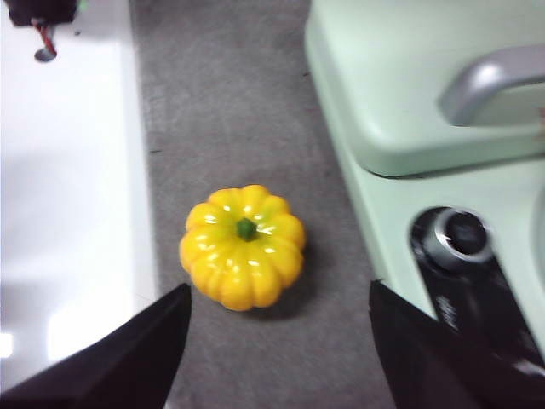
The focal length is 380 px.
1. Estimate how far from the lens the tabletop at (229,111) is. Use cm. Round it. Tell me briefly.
The tabletop sits about 35 cm away.
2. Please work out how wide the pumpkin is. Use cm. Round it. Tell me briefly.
8 cm or so.
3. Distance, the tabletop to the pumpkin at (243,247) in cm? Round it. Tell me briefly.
Straight line: 16 cm.
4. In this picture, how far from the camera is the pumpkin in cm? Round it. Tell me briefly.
Its depth is about 23 cm.
